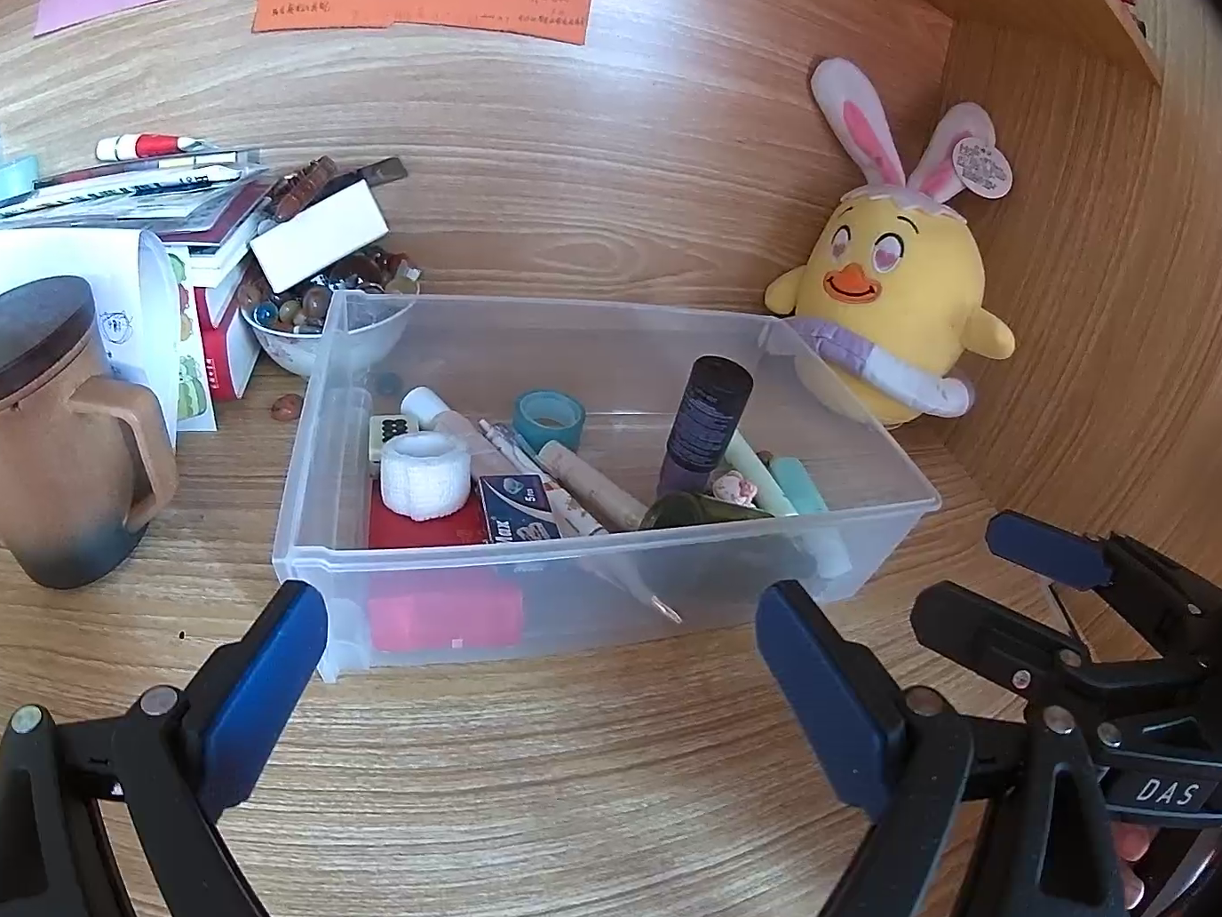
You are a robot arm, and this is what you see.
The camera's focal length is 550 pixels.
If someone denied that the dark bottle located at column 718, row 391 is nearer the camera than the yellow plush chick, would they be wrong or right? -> wrong
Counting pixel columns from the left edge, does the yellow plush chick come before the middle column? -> no
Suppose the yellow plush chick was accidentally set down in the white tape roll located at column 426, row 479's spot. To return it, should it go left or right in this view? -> right
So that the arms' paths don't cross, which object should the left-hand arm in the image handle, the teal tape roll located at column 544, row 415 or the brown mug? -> the brown mug
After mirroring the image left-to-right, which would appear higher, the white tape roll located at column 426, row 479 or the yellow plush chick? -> the yellow plush chick
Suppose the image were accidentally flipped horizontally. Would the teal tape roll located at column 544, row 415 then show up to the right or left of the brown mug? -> left
